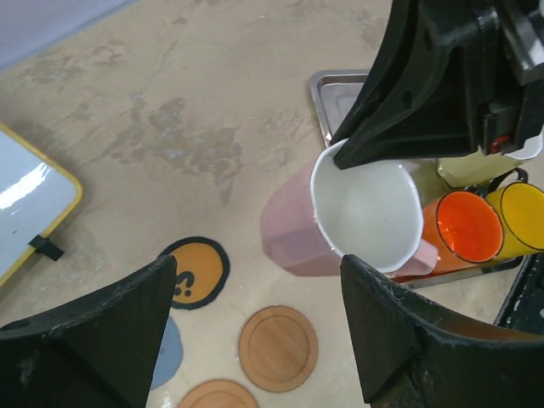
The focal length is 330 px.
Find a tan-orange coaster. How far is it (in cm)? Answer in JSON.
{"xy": [278, 339], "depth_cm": 37.1}
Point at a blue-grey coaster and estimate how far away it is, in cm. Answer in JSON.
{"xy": [171, 353], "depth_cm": 35.0}
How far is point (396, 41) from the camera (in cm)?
14.7
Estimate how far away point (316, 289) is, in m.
0.41
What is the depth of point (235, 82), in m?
0.49
